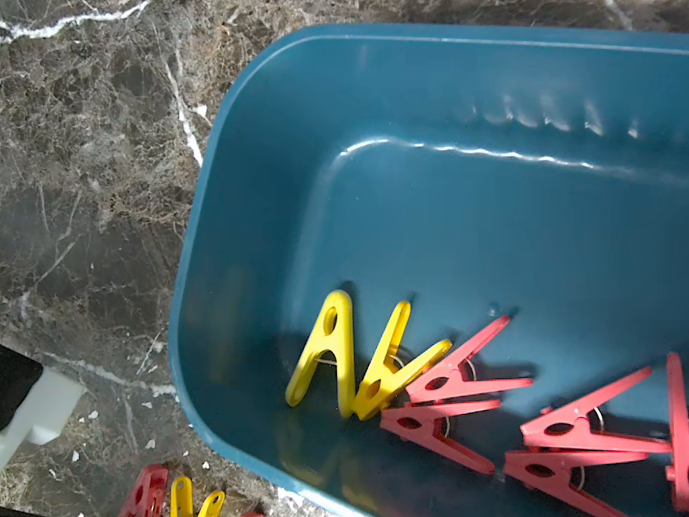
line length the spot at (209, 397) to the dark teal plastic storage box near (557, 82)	18 cm.
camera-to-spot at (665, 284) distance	18 cm.
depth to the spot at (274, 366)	25 cm.
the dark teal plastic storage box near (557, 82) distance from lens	17 cm.
